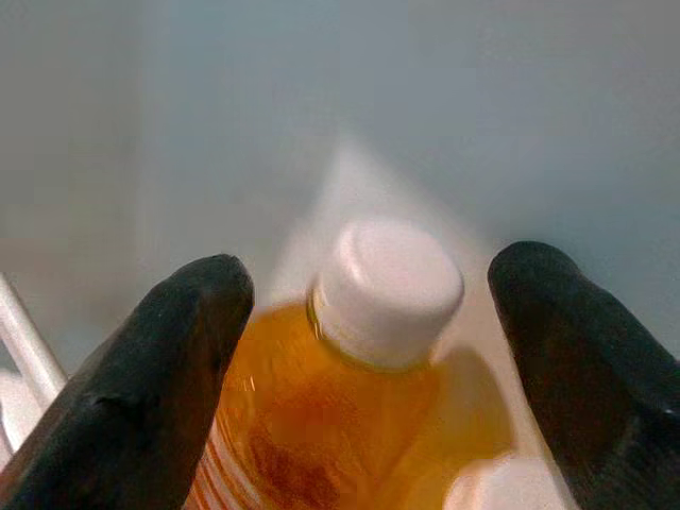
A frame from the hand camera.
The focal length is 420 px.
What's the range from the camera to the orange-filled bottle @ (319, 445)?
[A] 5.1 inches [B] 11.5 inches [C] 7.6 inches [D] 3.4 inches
D
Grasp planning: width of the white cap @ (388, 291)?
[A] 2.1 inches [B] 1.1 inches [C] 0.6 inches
B
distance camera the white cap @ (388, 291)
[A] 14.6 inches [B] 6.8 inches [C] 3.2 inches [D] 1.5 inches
C
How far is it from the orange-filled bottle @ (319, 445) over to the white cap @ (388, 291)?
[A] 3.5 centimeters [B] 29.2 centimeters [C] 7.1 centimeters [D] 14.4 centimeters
A
